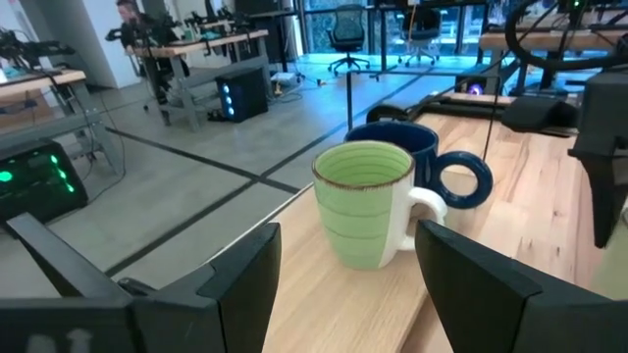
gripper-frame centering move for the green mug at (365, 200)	right by 2.7 centimetres, down by 4.4 centimetres
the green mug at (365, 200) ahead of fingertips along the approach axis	13.2 centimetres
